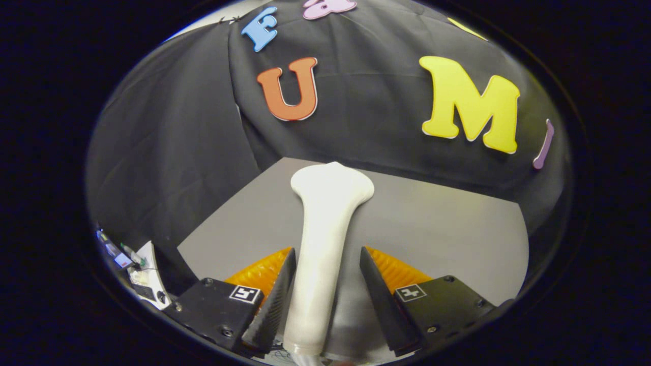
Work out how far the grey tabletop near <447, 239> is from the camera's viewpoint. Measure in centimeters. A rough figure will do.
It's 17 cm away.

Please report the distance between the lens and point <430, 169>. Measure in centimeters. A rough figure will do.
50 cm.

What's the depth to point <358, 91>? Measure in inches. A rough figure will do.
The camera is 17 in from point <358, 91>.

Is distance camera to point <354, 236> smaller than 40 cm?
yes

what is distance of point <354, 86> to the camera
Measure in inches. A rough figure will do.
The depth is 17 in.

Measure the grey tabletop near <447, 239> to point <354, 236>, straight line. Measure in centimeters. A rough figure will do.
They're about 13 cm apart.

